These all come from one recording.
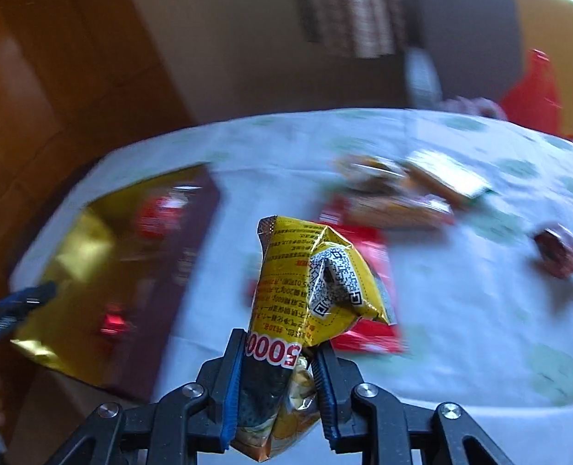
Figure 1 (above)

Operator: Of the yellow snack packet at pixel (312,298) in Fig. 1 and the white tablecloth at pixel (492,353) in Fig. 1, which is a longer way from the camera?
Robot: The white tablecloth
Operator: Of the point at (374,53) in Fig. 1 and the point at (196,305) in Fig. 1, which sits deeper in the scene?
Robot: The point at (374,53) in Fig. 1
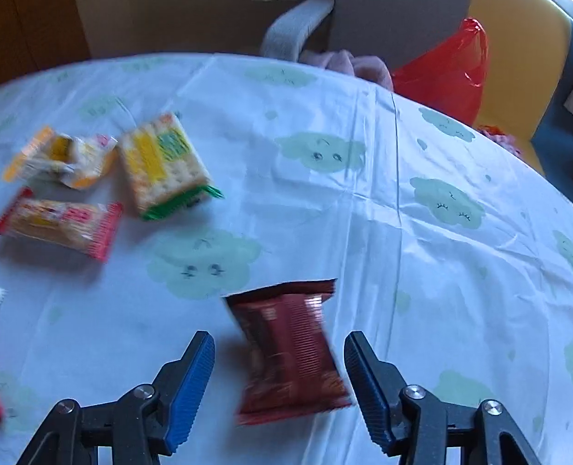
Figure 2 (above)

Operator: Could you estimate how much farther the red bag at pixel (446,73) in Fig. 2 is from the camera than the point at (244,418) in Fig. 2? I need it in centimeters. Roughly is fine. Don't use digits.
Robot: Twenty-nine centimetres
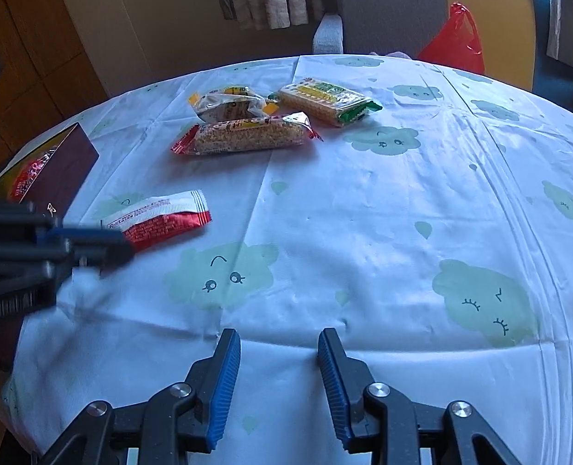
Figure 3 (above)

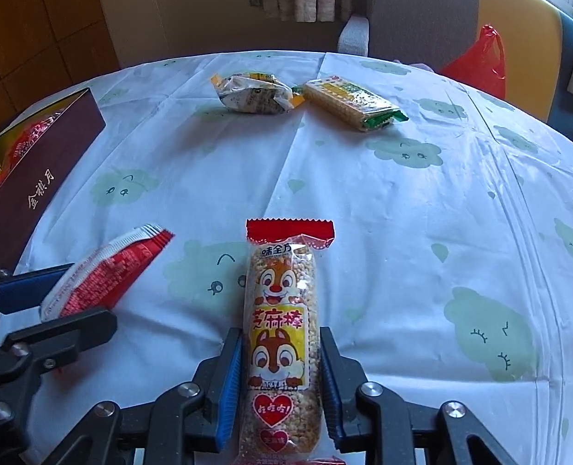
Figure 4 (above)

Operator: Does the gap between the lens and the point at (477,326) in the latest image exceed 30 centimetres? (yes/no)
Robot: No
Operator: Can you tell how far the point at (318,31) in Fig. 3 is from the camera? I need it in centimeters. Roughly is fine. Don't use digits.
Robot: Fifty-eight centimetres
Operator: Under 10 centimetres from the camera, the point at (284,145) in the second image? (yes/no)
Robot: No
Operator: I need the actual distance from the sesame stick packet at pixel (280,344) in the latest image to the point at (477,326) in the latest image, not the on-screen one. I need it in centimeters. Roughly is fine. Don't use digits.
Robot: Eleven centimetres
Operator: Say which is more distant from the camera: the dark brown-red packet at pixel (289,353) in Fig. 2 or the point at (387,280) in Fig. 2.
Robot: The point at (387,280) in Fig. 2
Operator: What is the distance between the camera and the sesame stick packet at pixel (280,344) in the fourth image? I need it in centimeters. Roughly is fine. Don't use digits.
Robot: Nine centimetres
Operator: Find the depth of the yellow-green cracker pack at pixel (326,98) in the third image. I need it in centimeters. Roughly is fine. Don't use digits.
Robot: Twenty-four centimetres
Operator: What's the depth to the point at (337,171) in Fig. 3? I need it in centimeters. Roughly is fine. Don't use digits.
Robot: Twenty centimetres
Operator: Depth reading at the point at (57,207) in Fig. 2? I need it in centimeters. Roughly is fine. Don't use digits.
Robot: Fourteen centimetres
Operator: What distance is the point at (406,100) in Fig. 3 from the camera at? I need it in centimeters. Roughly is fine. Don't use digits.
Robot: Twenty-six centimetres
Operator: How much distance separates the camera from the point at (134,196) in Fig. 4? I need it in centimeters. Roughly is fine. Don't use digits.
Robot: Nineteen centimetres
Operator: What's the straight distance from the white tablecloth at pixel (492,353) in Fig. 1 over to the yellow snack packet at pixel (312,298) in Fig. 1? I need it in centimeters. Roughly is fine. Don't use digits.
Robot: Seventeen centimetres
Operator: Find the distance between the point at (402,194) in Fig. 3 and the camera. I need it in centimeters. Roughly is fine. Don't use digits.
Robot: Eighteen centimetres
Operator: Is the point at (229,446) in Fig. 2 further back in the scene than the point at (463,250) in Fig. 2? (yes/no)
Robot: No
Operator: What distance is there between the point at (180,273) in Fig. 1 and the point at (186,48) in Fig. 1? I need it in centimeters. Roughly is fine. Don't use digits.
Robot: One hundred sixty-seven centimetres
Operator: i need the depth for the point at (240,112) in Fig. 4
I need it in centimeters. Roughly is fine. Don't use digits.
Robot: Twenty-six centimetres
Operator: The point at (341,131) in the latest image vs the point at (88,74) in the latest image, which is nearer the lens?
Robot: The point at (341,131) in the latest image
